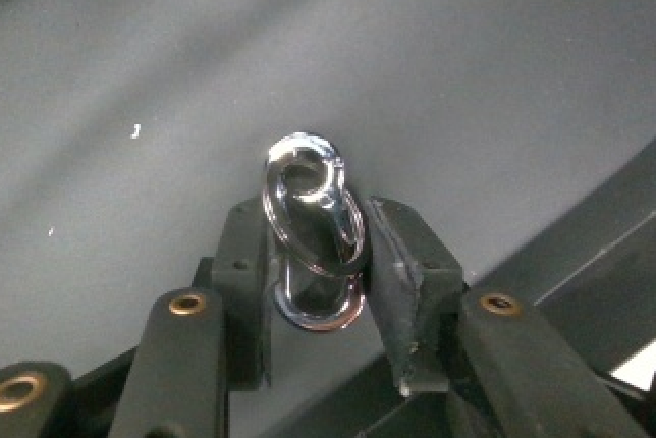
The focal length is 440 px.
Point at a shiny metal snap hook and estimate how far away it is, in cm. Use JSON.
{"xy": [314, 214], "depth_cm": 9.1}
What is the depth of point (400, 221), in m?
0.09
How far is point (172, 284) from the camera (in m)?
0.11
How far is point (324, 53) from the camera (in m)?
0.11
